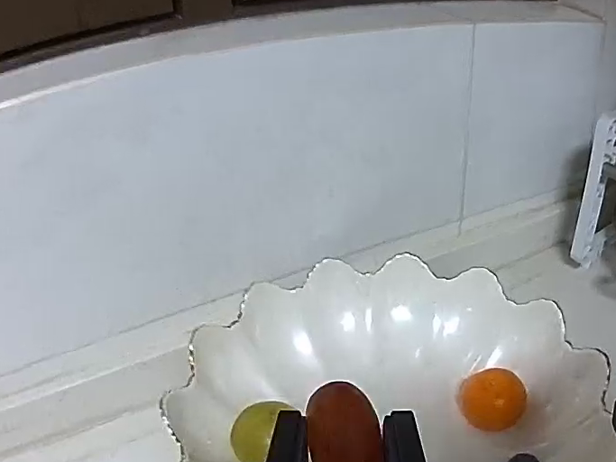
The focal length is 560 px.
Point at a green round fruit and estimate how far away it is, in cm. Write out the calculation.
Position in the image: (252, 431)
Endpoints: (239, 461), (271, 400)
Size in pixels = √((271 − 239)² + (461 − 400)²) = 69 px
Actual size ≈ 4.4 cm
Depth = focal length × actual size / size in pixels = 560 × 4.4 / 69 = 35.7 cm
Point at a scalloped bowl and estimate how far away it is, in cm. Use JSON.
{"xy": [407, 334], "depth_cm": 43.2}
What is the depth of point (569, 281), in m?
0.532
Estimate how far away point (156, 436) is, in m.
0.385
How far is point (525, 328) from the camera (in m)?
0.395
